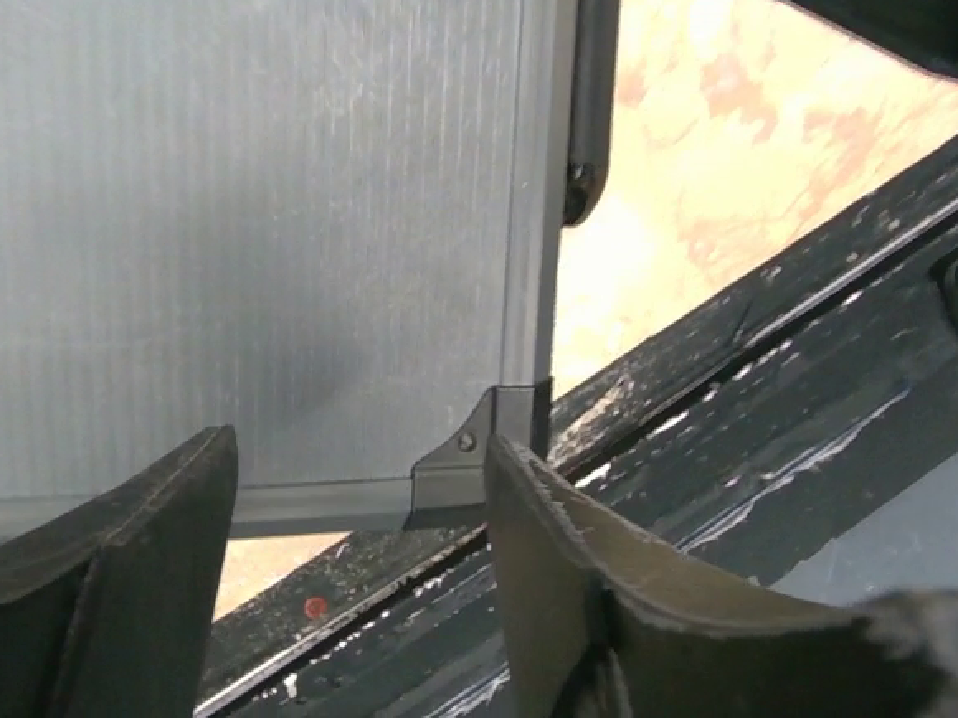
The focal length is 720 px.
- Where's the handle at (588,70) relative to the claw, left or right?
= right
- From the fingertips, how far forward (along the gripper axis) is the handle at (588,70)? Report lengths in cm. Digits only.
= 18.3
